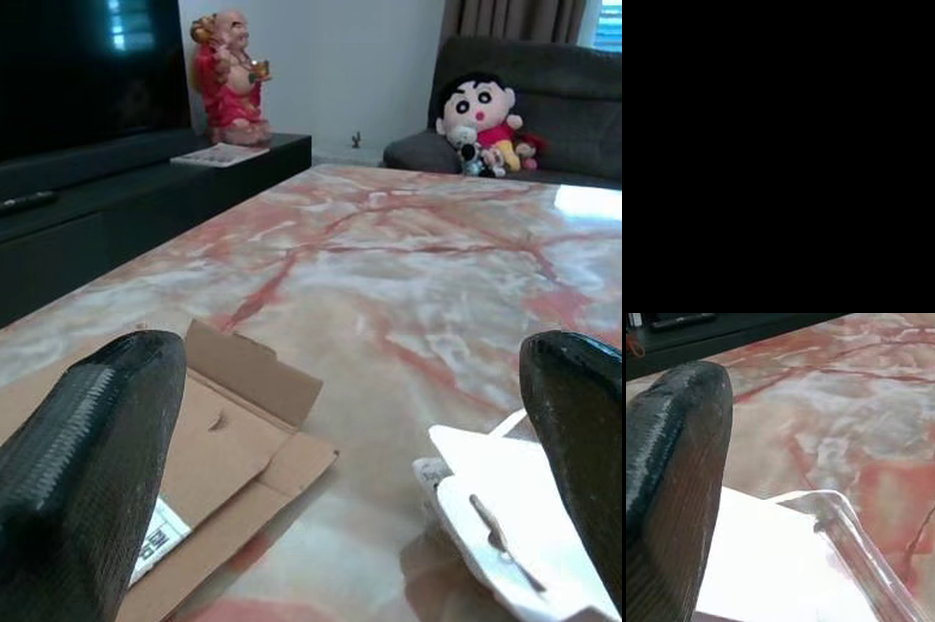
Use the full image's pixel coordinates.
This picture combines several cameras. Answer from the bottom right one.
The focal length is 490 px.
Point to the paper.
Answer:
(767, 573)

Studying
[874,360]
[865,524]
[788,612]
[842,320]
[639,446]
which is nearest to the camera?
[639,446]

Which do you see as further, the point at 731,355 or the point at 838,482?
the point at 731,355

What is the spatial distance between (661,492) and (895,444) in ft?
1.17

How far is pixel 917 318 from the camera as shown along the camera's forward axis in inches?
29.73

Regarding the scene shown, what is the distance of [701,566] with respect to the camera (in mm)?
83

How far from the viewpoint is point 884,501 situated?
0.33 metres

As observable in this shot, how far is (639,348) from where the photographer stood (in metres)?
1.15

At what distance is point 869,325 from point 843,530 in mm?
516

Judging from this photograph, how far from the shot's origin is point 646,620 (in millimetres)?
71

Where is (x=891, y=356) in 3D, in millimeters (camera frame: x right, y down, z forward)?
(141, -143, 597)

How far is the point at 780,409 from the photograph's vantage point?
1.576 ft

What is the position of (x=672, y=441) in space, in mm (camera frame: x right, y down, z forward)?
(-15, -4, 67)

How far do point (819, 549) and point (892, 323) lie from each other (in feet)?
1.81

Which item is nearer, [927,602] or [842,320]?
[927,602]

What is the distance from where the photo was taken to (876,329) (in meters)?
0.71

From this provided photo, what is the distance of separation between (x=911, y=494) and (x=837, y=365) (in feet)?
0.95

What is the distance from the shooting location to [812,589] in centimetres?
26.9
